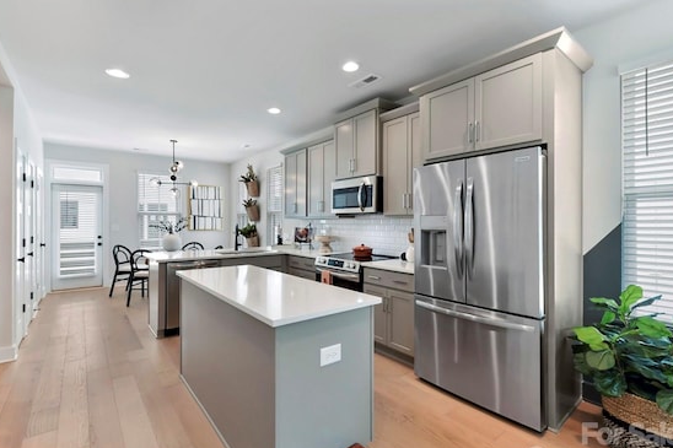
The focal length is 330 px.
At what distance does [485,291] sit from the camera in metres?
2.39

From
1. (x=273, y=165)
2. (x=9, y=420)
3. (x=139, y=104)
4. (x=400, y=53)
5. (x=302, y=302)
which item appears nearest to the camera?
(x=302, y=302)

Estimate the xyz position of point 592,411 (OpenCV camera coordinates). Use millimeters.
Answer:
(1808, 1340, 2447)

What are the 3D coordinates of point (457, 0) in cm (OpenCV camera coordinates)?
(76, -143, 222)

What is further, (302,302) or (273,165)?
(273,165)

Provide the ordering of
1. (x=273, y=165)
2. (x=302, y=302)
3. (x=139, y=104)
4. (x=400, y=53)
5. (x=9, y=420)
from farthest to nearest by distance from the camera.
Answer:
(x=273, y=165)
(x=139, y=104)
(x=400, y=53)
(x=9, y=420)
(x=302, y=302)

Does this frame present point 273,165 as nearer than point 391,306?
No

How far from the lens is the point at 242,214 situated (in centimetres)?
744

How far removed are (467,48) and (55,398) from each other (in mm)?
4214

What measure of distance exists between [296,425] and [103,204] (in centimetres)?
658

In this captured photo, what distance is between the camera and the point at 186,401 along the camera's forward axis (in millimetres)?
2364

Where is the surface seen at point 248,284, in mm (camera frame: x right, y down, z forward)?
(-595, 405, 2172)

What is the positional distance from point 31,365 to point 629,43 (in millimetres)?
5412

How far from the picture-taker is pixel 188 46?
265cm

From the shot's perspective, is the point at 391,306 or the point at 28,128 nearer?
the point at 391,306

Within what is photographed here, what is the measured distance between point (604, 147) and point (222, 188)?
7.05 m

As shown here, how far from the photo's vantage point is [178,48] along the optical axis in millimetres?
2681

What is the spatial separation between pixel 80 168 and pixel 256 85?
4.84 m

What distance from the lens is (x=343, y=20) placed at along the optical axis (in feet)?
7.81

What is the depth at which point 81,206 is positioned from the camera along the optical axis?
6056 mm

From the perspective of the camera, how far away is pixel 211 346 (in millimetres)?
2136

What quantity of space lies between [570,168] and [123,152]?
7262mm

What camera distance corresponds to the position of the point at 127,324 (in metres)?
4.08
